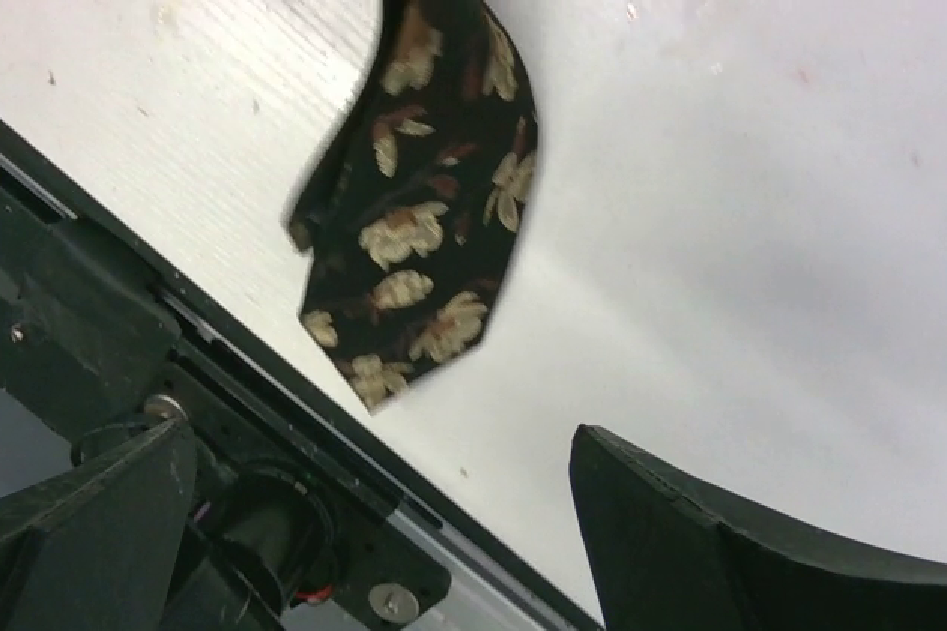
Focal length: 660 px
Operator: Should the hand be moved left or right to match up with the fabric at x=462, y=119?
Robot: right
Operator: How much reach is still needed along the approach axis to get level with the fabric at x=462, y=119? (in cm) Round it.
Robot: 12
